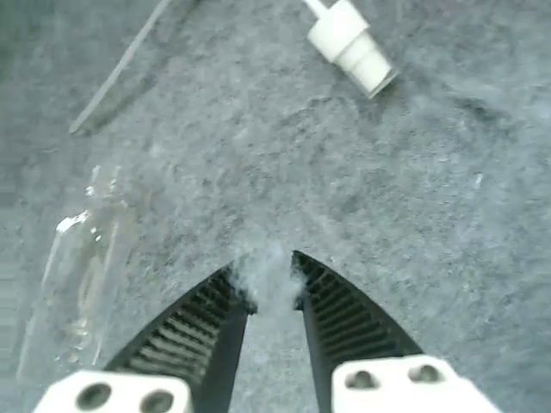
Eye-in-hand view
(1) Give me the direct distance from the spot at pixel (73, 53) to the spot at pixel (523, 66).
(A) 23 cm
(B) 9 cm
(C) 14 cm
(D) 37 cm
Solution: A
(2) Which lies at the greater depth: the spot at pixel (165, 331) or the spot at pixel (507, 352)?
(A) the spot at pixel (165, 331)
(B) the spot at pixel (507, 352)
Solution: B
(3) How far off is the spot at pixel (12, 400) from the spot at pixel (507, 352)?
(A) 7 cm
(B) 11 cm
(C) 29 cm
(D) 18 cm
Solution: C
(4) What's the depth to the spot at pixel (523, 66)?
(A) 27 cm
(B) 18 cm
Solution: B
(5) What's the as-the-crow-flies distance from the spot at pixel (539, 372) to the spot at pixel (495, 266)?
(A) 6 cm
(B) 12 cm
Solution: A
(6) Out of the spot at pixel (12, 400) and the spot at pixel (495, 266), which one is the farther away?
(A) the spot at pixel (12, 400)
(B) the spot at pixel (495, 266)
Solution: A
